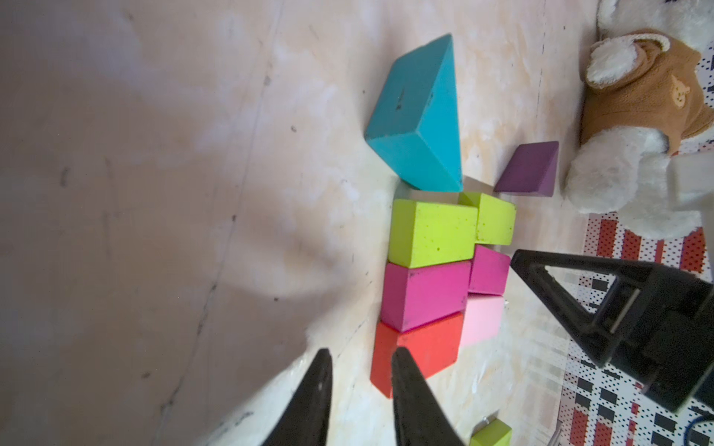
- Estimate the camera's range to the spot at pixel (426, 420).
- approximately 62 mm
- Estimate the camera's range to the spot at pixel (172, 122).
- approximately 67 mm
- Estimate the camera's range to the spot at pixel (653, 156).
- approximately 319 mm
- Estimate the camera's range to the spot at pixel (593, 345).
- approximately 158 mm
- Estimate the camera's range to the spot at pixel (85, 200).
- approximately 58 mm
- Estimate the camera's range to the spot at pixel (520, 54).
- approximately 200 mm
